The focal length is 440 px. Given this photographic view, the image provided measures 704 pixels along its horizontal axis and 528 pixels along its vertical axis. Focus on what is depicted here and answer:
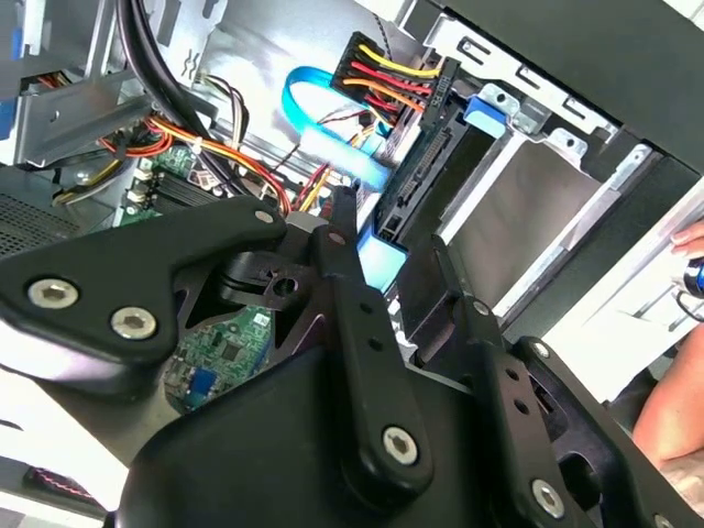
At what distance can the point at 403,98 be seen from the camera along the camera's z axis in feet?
0.524

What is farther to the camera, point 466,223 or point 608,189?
point 466,223

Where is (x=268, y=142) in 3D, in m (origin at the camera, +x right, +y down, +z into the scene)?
(-0.065, -0.094, 0.342)

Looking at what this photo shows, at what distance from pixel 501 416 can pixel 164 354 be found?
0.198 feet

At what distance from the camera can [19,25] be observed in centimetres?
15.3

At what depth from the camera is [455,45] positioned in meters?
0.153

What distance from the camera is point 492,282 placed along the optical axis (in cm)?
27.2

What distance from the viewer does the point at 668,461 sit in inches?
22.35

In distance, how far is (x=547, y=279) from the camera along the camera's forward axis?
0.646 ft

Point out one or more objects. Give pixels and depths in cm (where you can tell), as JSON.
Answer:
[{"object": "looped blue flat cable", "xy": [292, 106]}, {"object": "disk", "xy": [427, 176], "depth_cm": 19.5}]

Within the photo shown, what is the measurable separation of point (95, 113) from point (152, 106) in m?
0.052

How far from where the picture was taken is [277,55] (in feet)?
1.017

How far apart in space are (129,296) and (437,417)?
5.9cm

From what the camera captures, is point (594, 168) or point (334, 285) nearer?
point (334, 285)

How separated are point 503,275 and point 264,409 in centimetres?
22.1

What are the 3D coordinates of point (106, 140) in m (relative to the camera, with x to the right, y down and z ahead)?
(-0.167, -0.083, 0.294)

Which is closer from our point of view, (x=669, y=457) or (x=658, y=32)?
(x=658, y=32)

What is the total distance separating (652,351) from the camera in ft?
1.424
